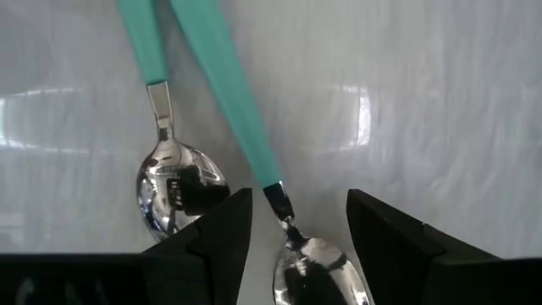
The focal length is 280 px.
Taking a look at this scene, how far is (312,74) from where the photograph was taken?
12.8 cm

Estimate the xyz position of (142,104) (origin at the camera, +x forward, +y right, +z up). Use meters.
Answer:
(0.129, -0.062, 0.023)

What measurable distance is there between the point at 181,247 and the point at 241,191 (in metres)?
0.041

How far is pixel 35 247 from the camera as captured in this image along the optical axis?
13.1 cm

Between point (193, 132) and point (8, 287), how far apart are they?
0.096 meters

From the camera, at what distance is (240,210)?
8.6 centimetres

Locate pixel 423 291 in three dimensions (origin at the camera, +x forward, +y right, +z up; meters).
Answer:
(0.060, 0.033, -0.031)

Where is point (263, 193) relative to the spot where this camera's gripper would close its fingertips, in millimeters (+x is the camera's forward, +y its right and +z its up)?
(17, -15, 0)

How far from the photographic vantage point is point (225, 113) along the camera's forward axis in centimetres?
11.6

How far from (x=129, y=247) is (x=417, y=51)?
0.165m

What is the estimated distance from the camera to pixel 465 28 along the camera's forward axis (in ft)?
0.419

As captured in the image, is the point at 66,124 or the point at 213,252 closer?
the point at 213,252

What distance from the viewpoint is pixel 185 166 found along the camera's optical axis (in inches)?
4.61

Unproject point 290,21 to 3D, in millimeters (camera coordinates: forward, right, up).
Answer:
(128, 8, 62)

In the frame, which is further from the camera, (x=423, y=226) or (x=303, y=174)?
(x=303, y=174)

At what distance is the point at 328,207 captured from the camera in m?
0.128

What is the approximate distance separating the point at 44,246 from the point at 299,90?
0.143m

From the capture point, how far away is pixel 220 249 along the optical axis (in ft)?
0.214

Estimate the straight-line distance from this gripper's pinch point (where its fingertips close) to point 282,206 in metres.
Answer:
0.012

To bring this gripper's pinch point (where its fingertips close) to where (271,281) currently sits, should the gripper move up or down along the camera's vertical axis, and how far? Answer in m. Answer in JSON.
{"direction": "down", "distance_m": 0.041}

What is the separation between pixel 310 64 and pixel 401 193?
0.074 metres

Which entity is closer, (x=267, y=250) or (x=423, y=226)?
(x=423, y=226)

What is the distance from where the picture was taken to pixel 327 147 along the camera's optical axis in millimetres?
129

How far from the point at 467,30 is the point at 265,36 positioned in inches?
3.73

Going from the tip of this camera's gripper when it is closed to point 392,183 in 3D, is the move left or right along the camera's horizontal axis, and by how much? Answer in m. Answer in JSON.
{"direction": "right", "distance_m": 0.045}
